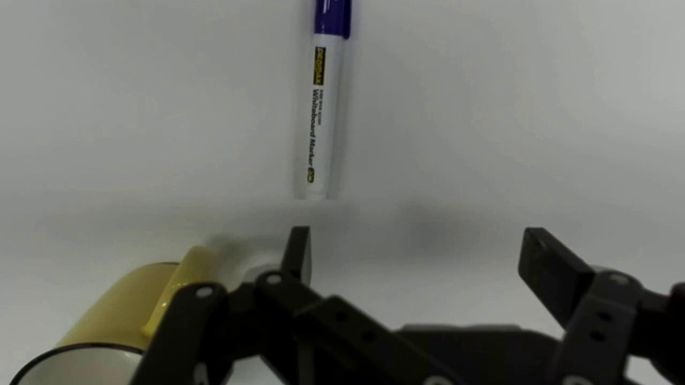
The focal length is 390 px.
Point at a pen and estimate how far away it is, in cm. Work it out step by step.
Pixel: (332, 19)
Edges: (307, 97), (337, 100)
Size in the image = √((337 - 307)² + (100 - 97)²) = 30 px
Actual size ≈ 1.6 cm
Depth = focal length × actual size / size in the image = 390 × 1.6 / 30 = 20.8 cm
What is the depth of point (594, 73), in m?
0.236
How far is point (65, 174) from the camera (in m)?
0.235
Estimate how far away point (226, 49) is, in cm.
21.8
